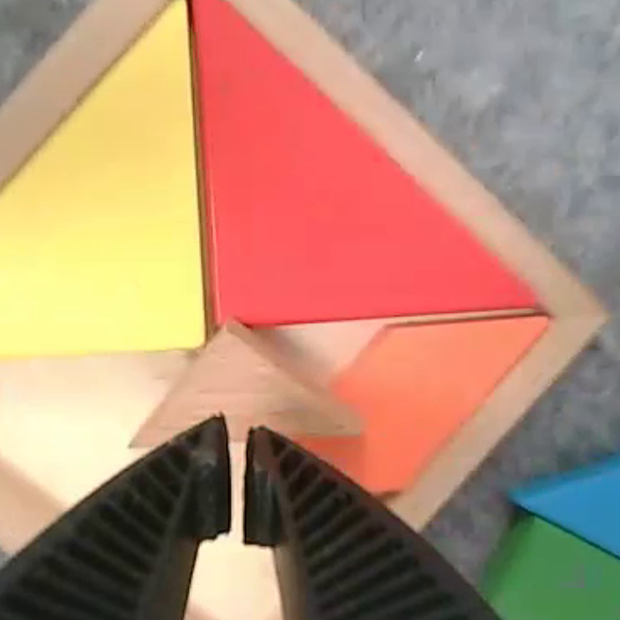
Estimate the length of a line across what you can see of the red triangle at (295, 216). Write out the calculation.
True span ≈ 4.6 cm
Endpoints: (213, 303), (370, 138)
Span in the image = √((370 − 213)² + (303 − 138)²) = 228 px
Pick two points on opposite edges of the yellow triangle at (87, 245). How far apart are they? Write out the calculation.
True span ≈ 4.8 cm
Endpoints: (13, 178), (197, 344)
Span in the image = √((197 − 13)² + (344 − 178)²) = 248 px
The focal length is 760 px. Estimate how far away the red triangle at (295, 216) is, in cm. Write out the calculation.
Depth = focal length × true span ÷ span in the image = 760 × 4.6 ÷ 228 = 15.3 cm
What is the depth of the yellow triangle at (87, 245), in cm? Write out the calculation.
Depth = focal length × true span ÷ span in the image = 760 × 4.8 ÷ 248 = 14.7 cm
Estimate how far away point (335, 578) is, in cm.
9.2
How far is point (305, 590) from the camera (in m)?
0.091
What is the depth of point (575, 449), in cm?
17.7
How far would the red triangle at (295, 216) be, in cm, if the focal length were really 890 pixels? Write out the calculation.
Depth = focal length × true span ÷ span in the image = 890 × 4.6 ÷ 228 = 18.0 cm
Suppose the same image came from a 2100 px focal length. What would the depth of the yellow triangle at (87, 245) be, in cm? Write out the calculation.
Depth = focal length × true span ÷ span in the image = 2100 × 4.8 ÷ 248 = 40.6 cm
